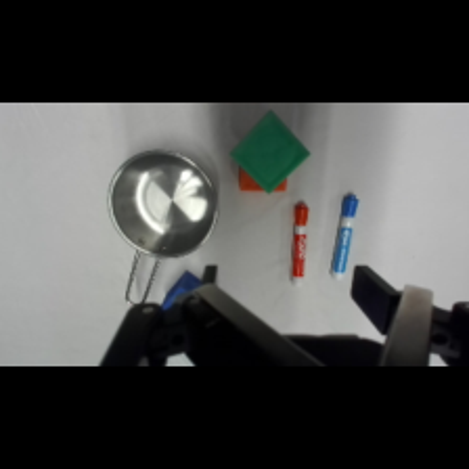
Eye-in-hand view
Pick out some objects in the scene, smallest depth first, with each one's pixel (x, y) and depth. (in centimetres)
- green block: [271, 151], 24.9 cm
- orange block: [246, 183], 31.5 cm
- blue marker: [350, 204], 35.1 cm
- red marker: [302, 212], 35.2 cm
- metal pot: [162, 204], 35.7 cm
- blue block: [187, 283], 36.4 cm

